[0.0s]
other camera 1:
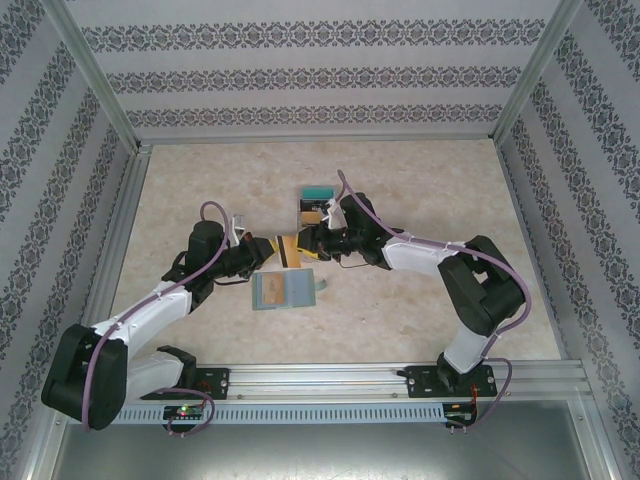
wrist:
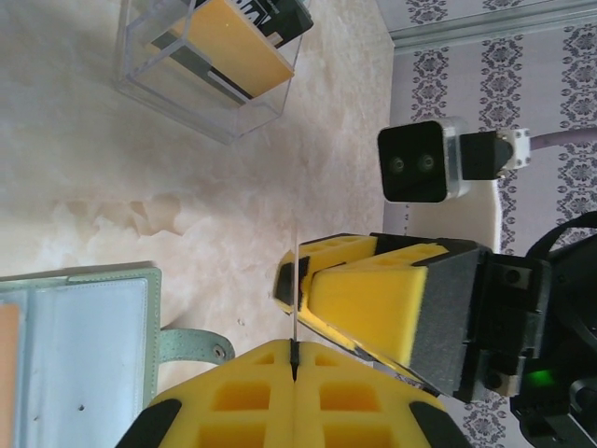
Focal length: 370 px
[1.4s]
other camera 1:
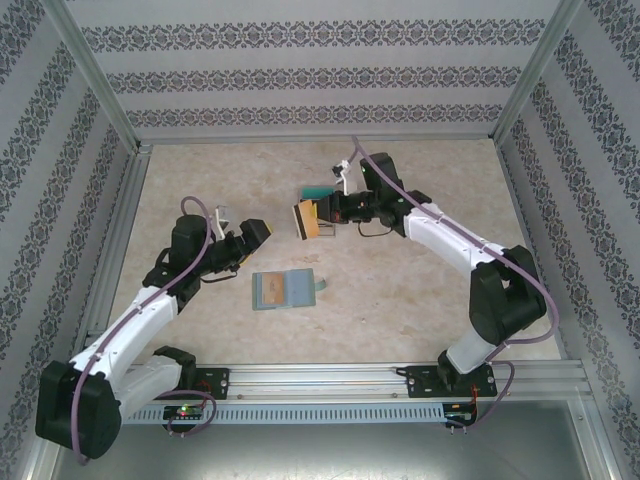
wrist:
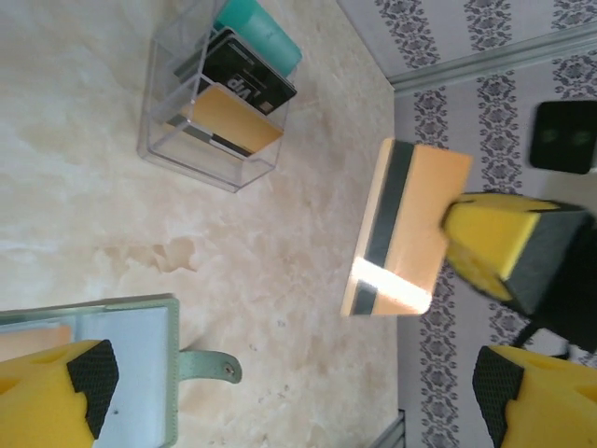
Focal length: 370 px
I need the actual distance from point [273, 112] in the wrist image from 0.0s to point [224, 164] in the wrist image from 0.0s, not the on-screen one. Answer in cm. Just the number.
9.1
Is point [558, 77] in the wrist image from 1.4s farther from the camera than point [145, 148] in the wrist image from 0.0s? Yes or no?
yes
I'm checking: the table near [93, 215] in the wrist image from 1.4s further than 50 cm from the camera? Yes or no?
no
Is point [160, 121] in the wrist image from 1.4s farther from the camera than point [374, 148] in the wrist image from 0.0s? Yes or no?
no
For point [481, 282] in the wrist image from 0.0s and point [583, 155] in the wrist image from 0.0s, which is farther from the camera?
point [583, 155] in the wrist image from 0.0s
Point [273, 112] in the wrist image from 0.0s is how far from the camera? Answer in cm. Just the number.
34.4
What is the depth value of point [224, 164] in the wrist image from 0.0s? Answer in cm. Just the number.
28.4
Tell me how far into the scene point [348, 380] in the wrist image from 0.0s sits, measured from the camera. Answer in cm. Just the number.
7.1
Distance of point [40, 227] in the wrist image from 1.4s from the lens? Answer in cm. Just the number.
20.0
